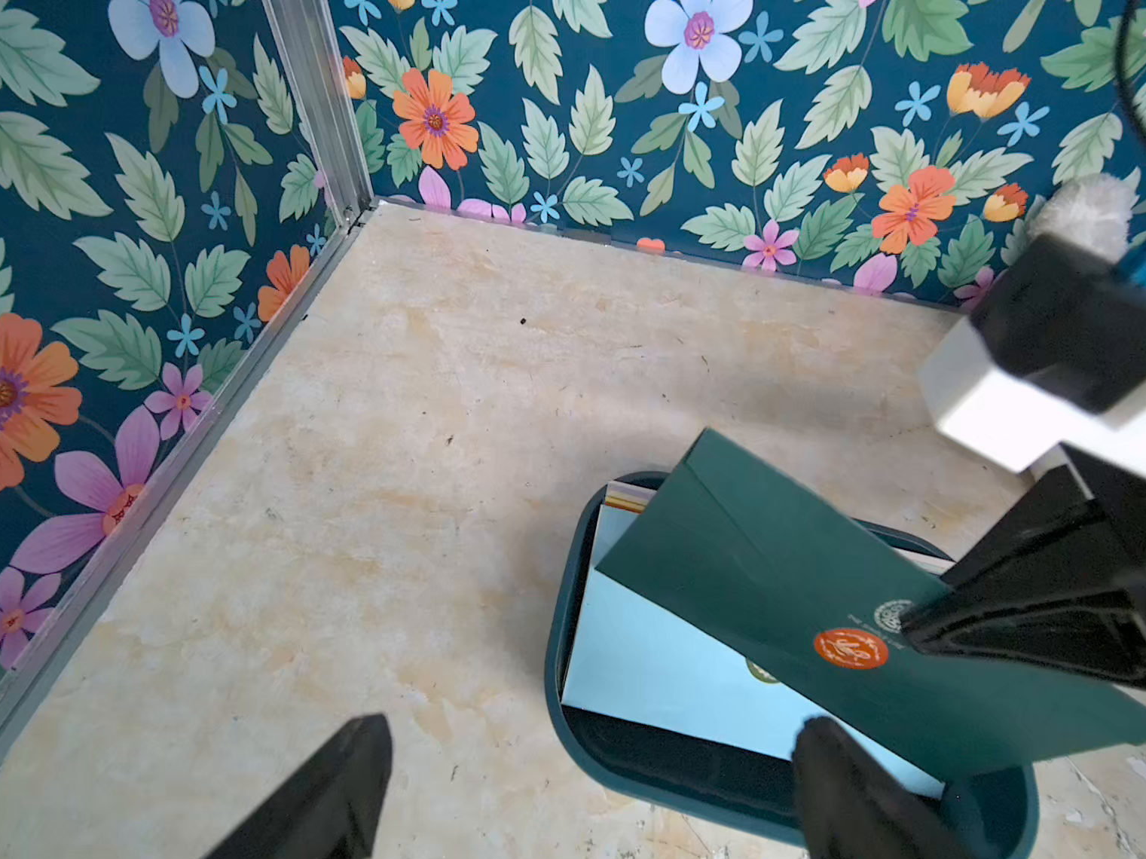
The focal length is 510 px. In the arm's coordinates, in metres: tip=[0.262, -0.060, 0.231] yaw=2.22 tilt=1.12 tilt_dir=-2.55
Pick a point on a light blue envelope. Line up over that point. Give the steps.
Light blue envelope: pixel (667, 666)
Going straight down, the gripper lands at: (553, 820)
Error right in the picture ≈ 0.051 m
Error up in the picture ≈ 0.056 m
Picture right, in the arm's axes = (cos(yaw), sin(yaw)) = (cos(2.22), sin(2.22)) = (-0.605, 0.797)
Picture up, in the arm's axes = (-sin(yaw), cos(yaw)) = (-0.797, -0.605)
Move = error right × picture right + error up × picture up = 0.051 × (-0.605, 0.797) + 0.056 × (-0.797, -0.605) = (-0.075, 0.007) m
Goal = tip + move = (0.262, -0.060) + (-0.075, 0.007) = (0.187, -0.053) m
Length of the move = √((-0.075)² + 0.007²) = 0.075 m
Lined up to begin with (within 0.02 m)? 0.075 ≥ 0.02, so no
